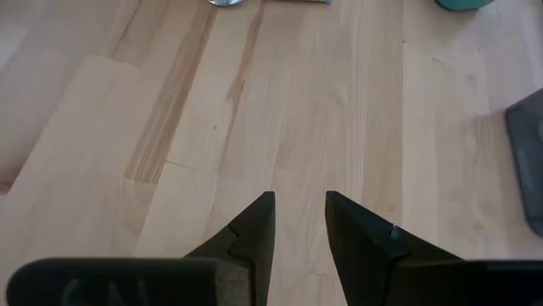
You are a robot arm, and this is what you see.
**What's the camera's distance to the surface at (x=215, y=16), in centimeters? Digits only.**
28.9

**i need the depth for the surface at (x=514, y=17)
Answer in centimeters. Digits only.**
45.7

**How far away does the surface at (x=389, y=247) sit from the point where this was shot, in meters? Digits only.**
0.062

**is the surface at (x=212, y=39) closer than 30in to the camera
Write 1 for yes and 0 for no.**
1

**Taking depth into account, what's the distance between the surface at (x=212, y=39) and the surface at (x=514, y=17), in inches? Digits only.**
20.1

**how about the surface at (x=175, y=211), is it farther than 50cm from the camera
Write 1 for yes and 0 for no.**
0

